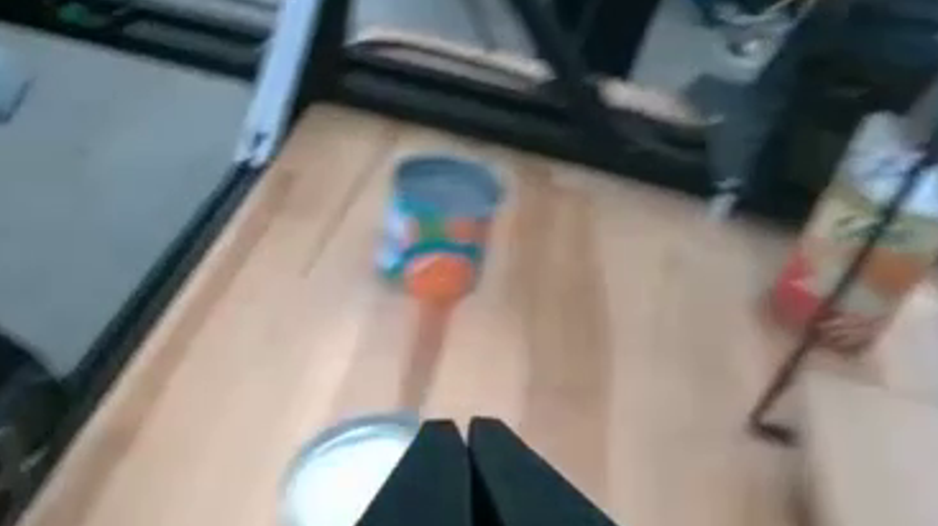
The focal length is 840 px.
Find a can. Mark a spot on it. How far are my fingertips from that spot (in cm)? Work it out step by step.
Where the fingertips would meet: pixel (445, 462), depth ≈ 10.9 cm
Can: pixel (445, 197), depth ≈ 44.8 cm
Forward = object depth − fingertip depth = 44.8 − 10.9 = 33.9 cm
Right of the fingertips ≈ 3.3 cm
Down from the fingertips ≈ -8.4 cm
Total distance = √(forward² + right² + down²) = √(33.9² + 3.3² + (-8.4)²) = 35.1 cm
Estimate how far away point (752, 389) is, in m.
0.45
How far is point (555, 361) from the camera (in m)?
0.45
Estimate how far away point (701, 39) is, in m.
3.25
